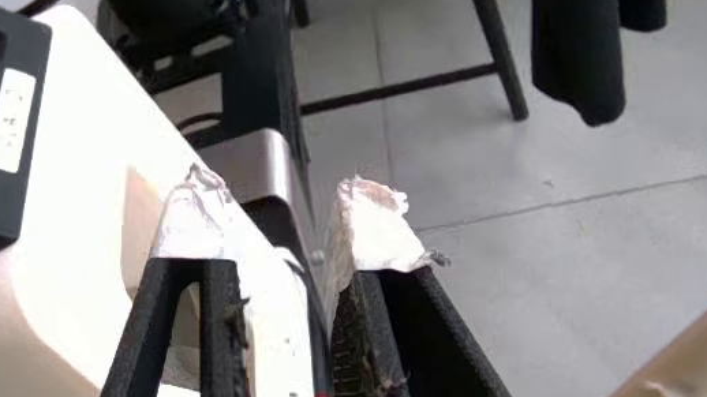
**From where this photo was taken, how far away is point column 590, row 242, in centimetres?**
149.9 cm

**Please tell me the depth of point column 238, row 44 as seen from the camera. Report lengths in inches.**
24.9 in

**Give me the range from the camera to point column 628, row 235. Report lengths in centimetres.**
148.9 cm

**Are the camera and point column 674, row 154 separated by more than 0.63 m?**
Yes

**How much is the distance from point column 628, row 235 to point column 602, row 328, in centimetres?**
17.1 cm

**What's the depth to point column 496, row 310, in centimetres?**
147.7 cm

